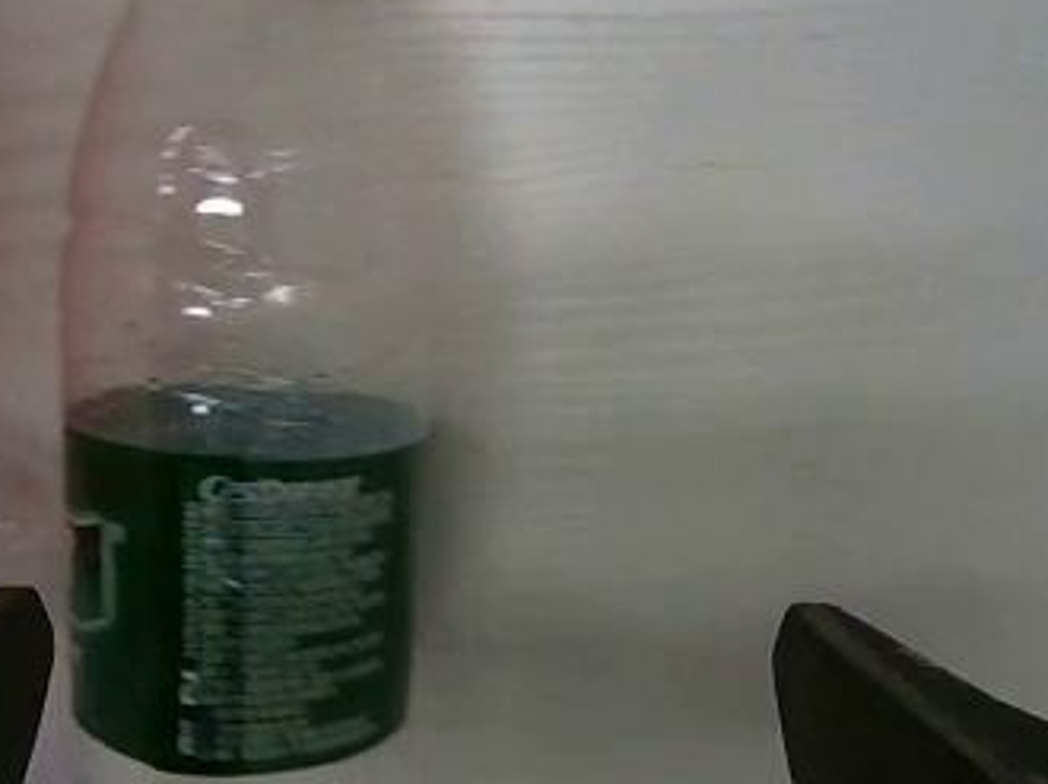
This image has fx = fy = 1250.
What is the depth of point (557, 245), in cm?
23.5
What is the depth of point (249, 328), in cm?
19.3
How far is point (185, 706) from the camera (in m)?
0.200
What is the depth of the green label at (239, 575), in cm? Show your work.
True size ≈ 6.1 cm
Edges: (234, 771), (245, 396)
Size in the image = sqrt((245 - 234)^2 + (771 - 396)^2) = 375 px
Depth = focal length * true size / size in the image = 1250 * 6.1 / 375 = 20.3 cm
